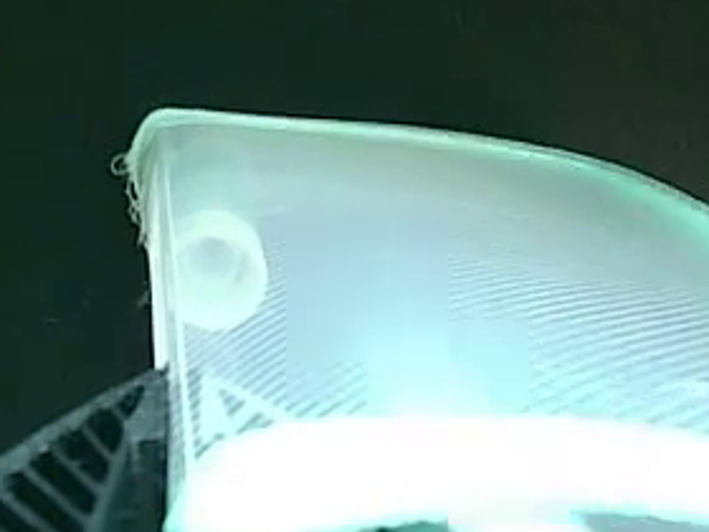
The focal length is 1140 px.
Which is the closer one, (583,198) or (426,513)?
(426,513)

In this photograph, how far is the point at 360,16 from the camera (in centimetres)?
29.4

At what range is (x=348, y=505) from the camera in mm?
103

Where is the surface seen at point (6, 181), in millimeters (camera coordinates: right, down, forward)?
(-83, -20, 269)

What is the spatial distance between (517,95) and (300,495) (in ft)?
0.70

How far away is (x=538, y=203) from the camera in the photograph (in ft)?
0.89

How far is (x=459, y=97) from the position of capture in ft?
0.97

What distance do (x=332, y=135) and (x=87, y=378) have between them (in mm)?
85

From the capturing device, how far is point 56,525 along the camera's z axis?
0.11m

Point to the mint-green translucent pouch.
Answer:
(543, 368)

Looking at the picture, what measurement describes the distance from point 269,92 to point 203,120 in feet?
0.06

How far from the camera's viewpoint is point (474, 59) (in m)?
0.30

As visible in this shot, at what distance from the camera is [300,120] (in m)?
0.29

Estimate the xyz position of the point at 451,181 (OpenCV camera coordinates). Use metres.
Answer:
(0.023, -0.020, 0.271)

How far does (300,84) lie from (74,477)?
0.18 m

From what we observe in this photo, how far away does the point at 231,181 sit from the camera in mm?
254

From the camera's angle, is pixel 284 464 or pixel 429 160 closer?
pixel 284 464
